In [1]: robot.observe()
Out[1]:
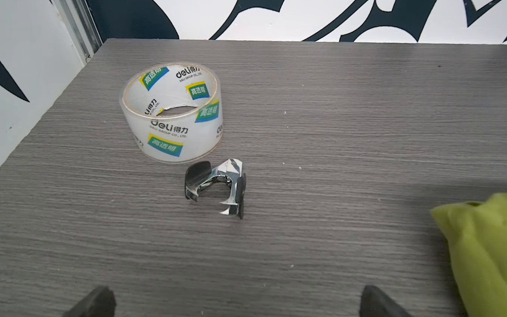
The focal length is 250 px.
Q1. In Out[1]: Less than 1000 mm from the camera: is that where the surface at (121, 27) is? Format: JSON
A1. {"result": true}

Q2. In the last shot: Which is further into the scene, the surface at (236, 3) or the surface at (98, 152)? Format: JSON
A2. {"result": "surface at (236, 3)"}

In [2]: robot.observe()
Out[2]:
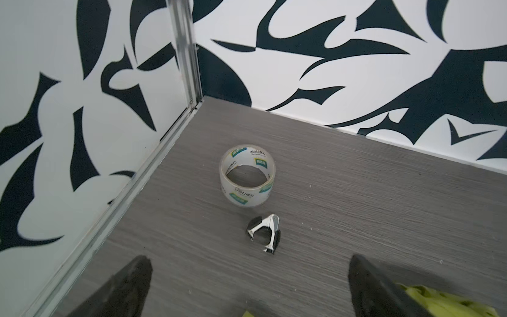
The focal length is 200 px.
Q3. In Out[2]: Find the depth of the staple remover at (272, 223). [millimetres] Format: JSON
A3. {"result_mm": 307}

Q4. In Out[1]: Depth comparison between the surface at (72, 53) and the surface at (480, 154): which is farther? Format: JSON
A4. {"result": "surface at (72, 53)"}

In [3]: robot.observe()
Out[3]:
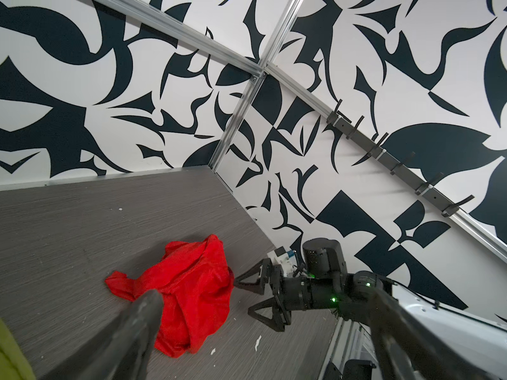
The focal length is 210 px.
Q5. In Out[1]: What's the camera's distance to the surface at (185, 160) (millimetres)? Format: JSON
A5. {"result_mm": 230}

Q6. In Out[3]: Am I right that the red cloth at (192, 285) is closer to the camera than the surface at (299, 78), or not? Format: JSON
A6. {"result": true}

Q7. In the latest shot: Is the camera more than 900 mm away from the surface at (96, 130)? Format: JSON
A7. {"result": false}

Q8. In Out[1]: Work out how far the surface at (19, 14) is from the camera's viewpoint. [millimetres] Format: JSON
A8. {"result_mm": 301}

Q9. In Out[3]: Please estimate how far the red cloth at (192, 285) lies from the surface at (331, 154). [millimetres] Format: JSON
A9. {"result_mm": 535}

